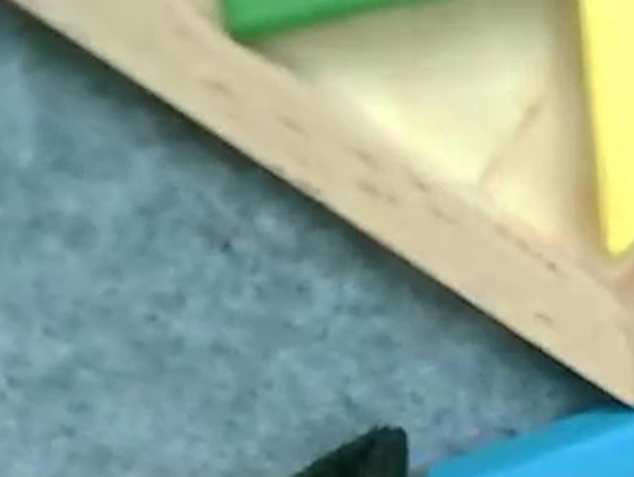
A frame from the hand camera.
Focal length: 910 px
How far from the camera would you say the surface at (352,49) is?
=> 10.0 centimetres.
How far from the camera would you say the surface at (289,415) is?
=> 11.8 centimetres.
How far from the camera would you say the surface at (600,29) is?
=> 8.8 centimetres.
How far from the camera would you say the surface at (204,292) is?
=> 11.5 centimetres.
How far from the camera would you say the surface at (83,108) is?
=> 11.1 centimetres.
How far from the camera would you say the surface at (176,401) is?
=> 12.0 centimetres.
